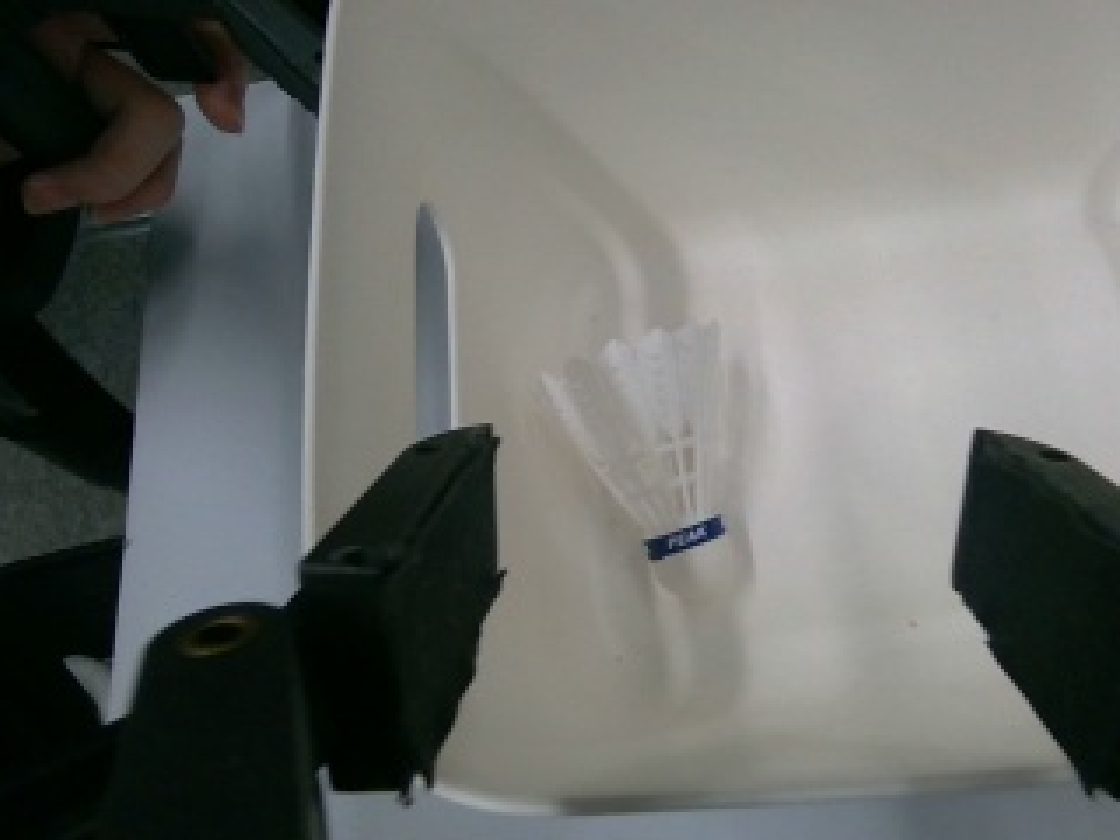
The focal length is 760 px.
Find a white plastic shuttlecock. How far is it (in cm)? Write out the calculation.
Location: (635, 400)
Edge pixels: (630, 344), (646, 546)
Size in pixels = sqrt((646 - 630)^2 + (546 - 344)^2) = 203 px
Physical size ≈ 6.0 cm
Distance = focal length * physical size / size in pixels = 760 * 6.0 / 203 = 22.5 cm
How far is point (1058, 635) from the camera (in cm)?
8.2
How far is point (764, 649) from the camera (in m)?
0.239
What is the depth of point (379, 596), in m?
0.067
